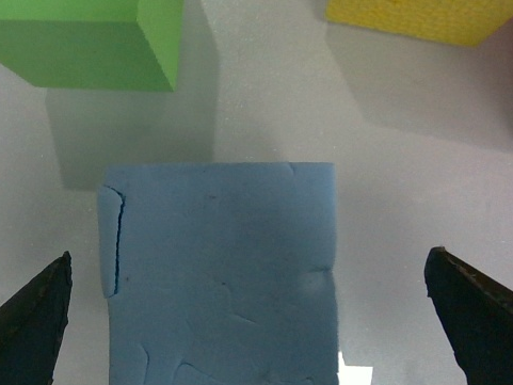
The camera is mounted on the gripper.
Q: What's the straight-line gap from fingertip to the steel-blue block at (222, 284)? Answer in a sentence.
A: Distance from the claw tips to the steel-blue block at (222, 284) is estimated at 0.7 centimeters.
